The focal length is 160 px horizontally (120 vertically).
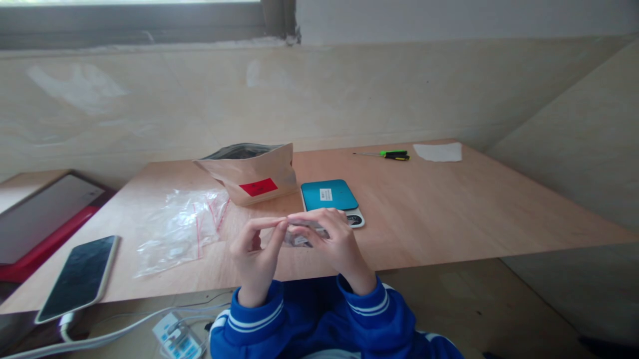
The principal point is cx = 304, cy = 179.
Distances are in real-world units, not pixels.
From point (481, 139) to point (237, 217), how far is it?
3.331 ft

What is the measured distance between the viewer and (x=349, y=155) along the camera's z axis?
598mm

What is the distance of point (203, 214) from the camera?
1.261 ft

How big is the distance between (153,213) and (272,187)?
296 mm

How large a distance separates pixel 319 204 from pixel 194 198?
0.327 m

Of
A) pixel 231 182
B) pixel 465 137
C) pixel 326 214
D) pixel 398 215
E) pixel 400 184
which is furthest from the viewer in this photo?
pixel 465 137

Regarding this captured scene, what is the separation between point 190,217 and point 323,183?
13.61 inches

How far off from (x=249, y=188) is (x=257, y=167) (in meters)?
0.082

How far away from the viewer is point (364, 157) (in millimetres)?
585

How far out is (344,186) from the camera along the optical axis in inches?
17.10

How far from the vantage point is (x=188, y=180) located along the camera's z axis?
53.0 cm

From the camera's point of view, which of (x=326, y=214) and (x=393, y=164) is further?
(x=393, y=164)

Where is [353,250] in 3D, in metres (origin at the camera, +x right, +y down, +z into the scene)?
(0.063, 0.121, 0.206)

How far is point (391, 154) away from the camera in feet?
1.857

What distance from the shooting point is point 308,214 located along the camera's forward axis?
0.685 feet

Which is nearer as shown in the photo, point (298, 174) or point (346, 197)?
point (346, 197)

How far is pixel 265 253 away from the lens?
0.636 feet

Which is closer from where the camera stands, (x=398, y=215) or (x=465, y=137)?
(x=398, y=215)

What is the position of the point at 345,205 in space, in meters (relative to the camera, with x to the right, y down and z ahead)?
(0.097, 0.079, 0.387)

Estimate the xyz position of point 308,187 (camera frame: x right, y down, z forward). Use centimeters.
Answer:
(1.0, 2.4, 44.0)

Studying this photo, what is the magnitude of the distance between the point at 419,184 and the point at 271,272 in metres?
0.483

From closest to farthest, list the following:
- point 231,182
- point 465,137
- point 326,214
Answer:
1. point 326,214
2. point 231,182
3. point 465,137

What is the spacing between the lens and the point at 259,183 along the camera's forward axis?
1.081ft
